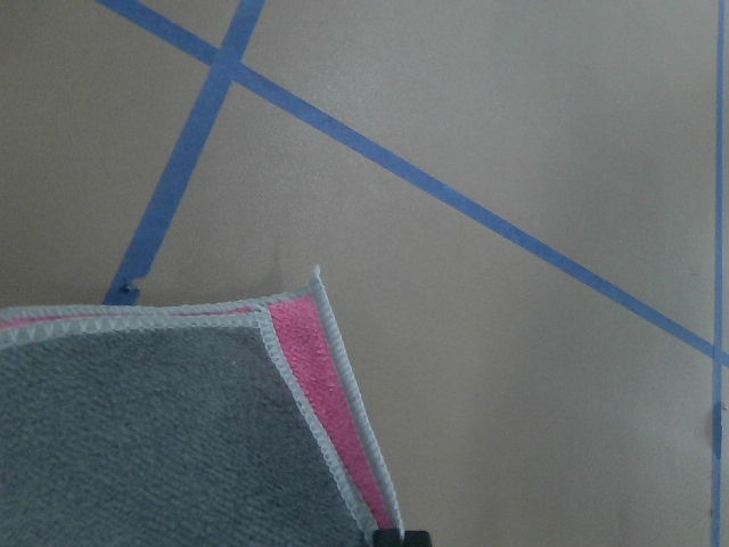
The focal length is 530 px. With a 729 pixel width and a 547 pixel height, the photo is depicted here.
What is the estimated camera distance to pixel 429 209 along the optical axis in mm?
277

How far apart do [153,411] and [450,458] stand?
0.141 meters

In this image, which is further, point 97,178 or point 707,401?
point 707,401

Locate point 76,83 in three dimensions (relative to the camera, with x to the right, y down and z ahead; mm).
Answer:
(-108, -72, 198)

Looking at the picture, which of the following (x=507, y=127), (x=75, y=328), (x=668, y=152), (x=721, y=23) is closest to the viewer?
(x=75, y=328)

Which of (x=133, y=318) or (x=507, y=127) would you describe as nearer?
(x=133, y=318)

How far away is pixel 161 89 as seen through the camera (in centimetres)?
21.5

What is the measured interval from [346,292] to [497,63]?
18.6 centimetres

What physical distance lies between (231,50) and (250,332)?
12.6 cm

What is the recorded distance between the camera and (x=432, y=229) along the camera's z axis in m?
0.275

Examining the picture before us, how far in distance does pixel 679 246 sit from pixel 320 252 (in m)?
0.301

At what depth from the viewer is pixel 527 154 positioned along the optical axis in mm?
326

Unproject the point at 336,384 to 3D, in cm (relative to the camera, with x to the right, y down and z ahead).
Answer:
(-1.1, 4.2, 20.6)

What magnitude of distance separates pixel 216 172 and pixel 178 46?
2.22 inches

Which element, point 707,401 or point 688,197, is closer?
point 707,401

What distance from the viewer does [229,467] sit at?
188mm

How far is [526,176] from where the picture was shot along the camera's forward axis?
1.054 feet

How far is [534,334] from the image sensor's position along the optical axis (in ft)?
0.984

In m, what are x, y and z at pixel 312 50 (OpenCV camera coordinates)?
(-0.025, -0.109, 0.257)

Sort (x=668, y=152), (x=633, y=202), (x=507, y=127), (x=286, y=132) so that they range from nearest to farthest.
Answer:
(x=286, y=132), (x=507, y=127), (x=633, y=202), (x=668, y=152)

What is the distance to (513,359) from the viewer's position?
0.942ft

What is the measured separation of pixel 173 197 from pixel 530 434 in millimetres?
215

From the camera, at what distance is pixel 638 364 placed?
0.344 metres
